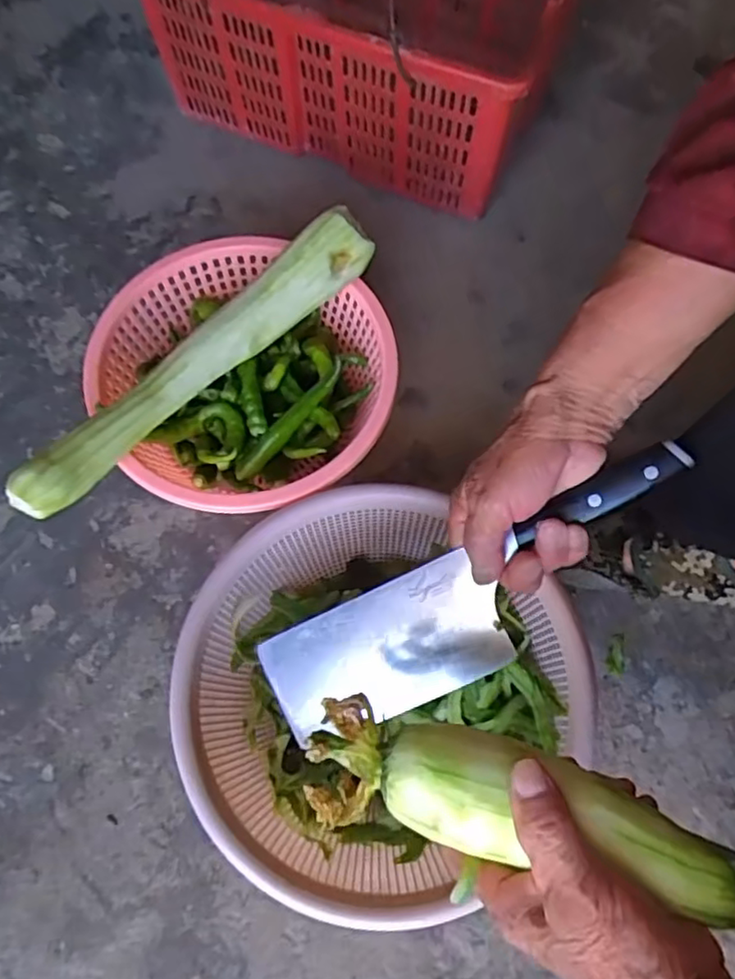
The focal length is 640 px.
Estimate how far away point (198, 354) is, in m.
0.46
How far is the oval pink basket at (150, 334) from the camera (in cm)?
55.3
